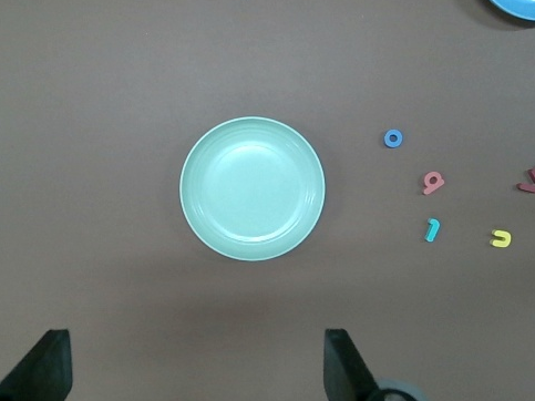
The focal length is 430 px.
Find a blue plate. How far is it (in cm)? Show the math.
Pixel: (253, 187)
Opposite edges: (179, 188), (323, 188)
Span in pixels = 323 - 179 = 144 px
True span ≈ 19.6 cm
Distance from the camera = focal length * true span / span in pixels = 430 * 19.6 / 144 = 58.5 cm
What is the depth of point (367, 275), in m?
0.615
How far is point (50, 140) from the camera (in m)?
0.612
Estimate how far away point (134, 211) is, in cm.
61.6
